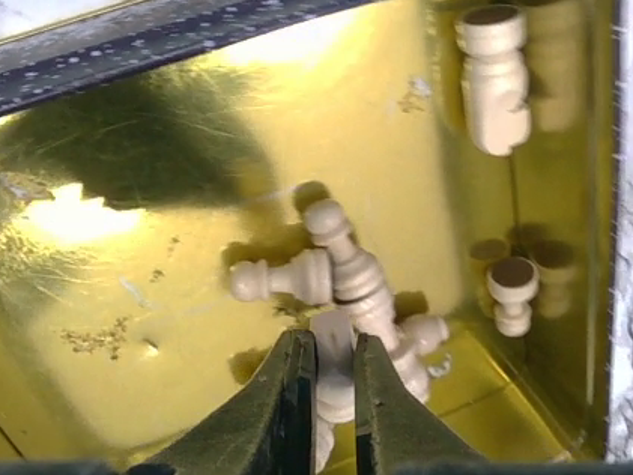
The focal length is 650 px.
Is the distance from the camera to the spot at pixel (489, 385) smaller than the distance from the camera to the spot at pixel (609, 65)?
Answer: Nope.
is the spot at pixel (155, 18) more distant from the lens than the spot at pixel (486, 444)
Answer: Nope.
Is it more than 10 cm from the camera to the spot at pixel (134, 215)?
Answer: Yep.
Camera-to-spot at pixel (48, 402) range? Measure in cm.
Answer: About 19 cm.
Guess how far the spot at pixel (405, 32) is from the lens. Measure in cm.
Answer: About 17 cm.
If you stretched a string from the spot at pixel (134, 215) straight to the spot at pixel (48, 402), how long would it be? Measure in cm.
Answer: About 6 cm.
